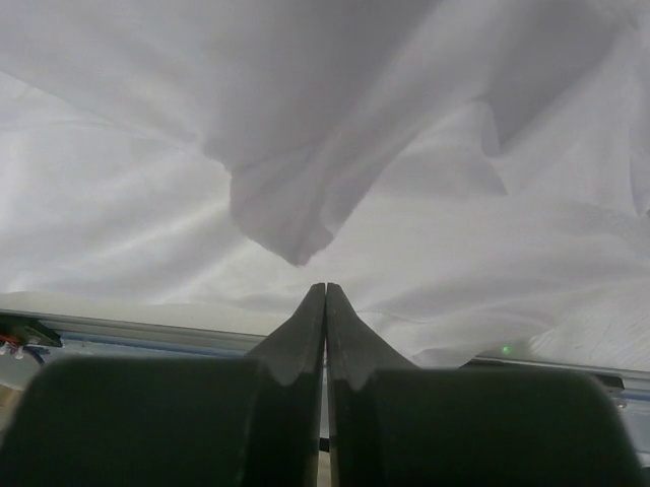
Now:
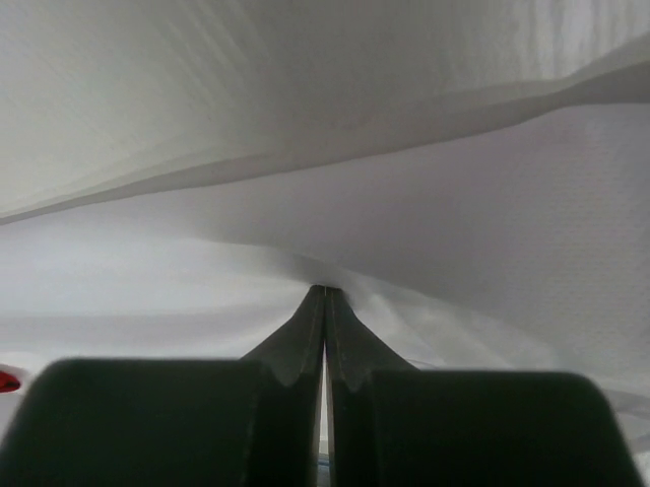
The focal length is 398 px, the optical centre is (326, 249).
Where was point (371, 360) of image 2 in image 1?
on the gripper
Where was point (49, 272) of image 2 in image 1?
out of view
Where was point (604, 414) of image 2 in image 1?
on the gripper
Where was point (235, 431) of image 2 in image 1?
on the gripper
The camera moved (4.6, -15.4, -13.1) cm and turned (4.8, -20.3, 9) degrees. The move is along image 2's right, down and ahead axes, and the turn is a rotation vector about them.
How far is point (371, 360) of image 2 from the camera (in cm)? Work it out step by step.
Match in image 1: it moves with the camera, so can't triangulate
Depth by eye ~ 7.8 cm
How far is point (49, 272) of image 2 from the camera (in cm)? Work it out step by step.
Match in image 1: out of view, so can't triangulate
Depth by eye ~ 17.7 cm
